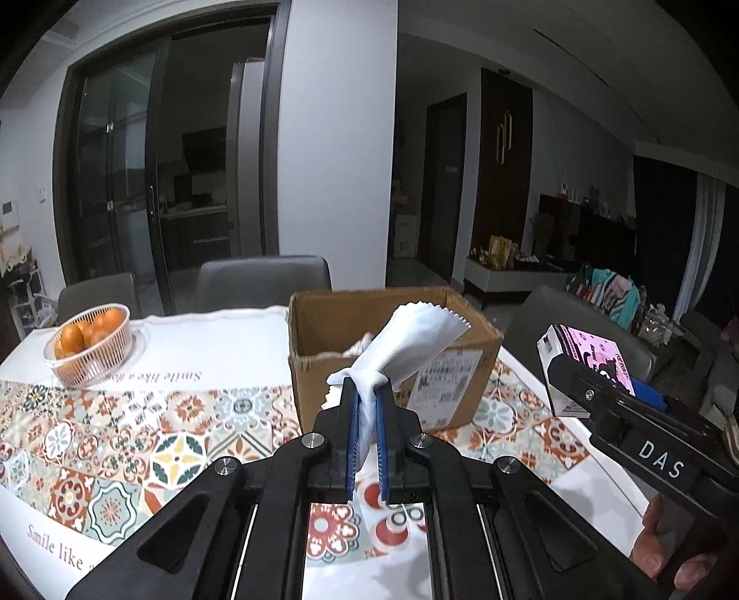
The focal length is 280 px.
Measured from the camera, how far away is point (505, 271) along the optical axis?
7.487 feet

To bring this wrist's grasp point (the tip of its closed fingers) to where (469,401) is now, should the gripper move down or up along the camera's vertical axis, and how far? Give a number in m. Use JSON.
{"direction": "down", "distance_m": 0.079}

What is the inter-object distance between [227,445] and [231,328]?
1.081 feet

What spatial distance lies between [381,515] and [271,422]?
0.199 metres

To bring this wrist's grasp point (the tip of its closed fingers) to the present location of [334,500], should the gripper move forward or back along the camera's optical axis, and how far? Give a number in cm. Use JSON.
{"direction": "back", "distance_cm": 6.5}

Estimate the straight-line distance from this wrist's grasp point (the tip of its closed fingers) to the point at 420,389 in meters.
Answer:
0.191

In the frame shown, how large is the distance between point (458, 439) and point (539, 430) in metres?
0.140

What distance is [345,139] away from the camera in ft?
4.073

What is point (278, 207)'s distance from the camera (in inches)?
52.07

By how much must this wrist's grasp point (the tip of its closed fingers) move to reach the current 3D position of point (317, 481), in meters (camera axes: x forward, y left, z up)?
(-0.065, 0.013, -0.010)

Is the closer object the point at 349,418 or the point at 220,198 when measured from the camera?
the point at 349,418

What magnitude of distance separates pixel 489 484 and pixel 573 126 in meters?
3.932

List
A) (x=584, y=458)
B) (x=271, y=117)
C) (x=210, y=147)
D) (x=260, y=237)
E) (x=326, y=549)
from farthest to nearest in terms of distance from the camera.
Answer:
(x=210, y=147) > (x=260, y=237) > (x=271, y=117) > (x=584, y=458) > (x=326, y=549)

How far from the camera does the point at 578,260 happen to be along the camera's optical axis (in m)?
2.855

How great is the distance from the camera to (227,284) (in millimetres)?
683

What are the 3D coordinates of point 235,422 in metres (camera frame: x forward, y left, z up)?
(0.357, 0.187, -0.156)

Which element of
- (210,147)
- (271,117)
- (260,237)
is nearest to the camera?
(271,117)

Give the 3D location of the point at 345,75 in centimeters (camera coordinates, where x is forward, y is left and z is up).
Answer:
(106.6, 10.6, 122.0)

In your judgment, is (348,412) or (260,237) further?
(260,237)

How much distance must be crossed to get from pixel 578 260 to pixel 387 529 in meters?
3.875

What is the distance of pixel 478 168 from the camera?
221.7cm

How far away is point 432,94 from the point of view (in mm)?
2662

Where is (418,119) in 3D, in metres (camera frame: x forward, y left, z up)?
(3.098, -0.695, 2.587)

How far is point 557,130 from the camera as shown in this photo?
213.3 cm

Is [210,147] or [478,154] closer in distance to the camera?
[478,154]

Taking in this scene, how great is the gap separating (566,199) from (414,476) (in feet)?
11.504

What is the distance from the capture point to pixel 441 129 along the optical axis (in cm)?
275.2
